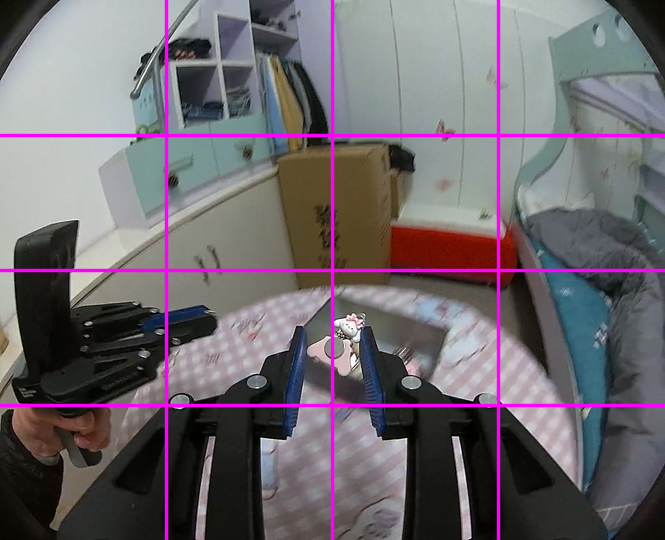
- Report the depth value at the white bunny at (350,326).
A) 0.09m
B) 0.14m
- B
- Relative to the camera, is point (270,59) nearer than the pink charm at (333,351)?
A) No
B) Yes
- A
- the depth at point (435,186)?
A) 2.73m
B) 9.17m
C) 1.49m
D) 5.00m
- C
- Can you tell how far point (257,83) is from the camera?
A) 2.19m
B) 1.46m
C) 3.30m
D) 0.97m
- D
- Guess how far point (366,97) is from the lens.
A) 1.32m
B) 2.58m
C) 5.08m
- A
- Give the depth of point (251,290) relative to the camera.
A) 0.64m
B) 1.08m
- B
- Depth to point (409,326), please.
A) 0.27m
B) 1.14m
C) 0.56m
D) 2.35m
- A
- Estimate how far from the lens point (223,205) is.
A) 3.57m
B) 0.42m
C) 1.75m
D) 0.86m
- D
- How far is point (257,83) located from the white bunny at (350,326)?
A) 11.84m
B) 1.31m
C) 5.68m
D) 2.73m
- B
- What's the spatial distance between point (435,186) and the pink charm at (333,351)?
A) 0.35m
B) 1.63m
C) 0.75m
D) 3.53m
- B
